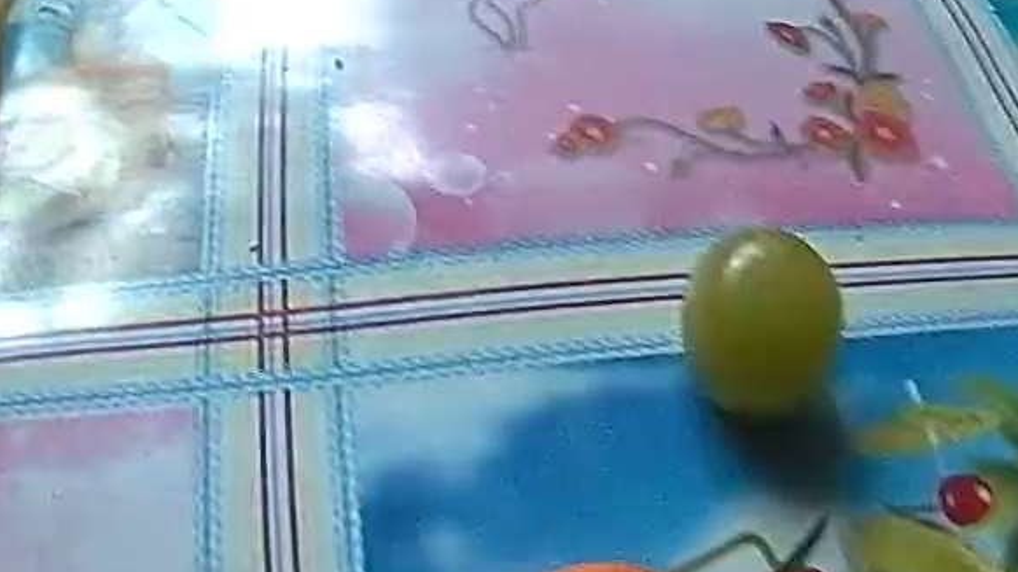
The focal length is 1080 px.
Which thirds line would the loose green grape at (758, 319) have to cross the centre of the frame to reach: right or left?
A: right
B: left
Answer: B
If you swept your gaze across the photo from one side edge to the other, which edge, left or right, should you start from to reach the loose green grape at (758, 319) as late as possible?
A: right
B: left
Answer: B
